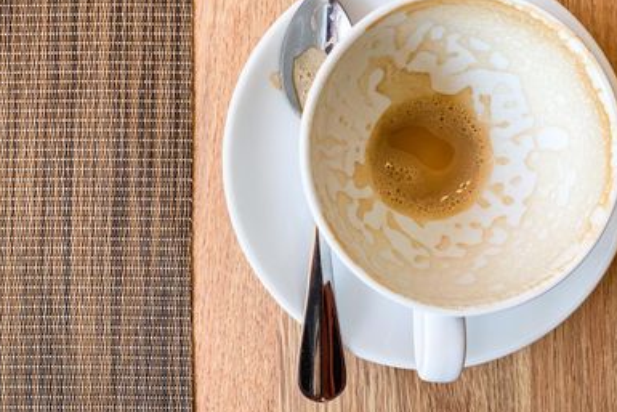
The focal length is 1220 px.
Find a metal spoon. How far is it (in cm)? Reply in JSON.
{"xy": [319, 294], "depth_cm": 42.9}
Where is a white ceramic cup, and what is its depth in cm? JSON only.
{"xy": [428, 315], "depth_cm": 39.7}
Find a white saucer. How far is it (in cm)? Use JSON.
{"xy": [287, 209], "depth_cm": 43.8}
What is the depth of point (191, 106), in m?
0.468
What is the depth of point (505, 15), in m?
0.408
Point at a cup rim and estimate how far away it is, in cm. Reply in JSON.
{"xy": [313, 191], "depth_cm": 40.0}
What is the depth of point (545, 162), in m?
0.431
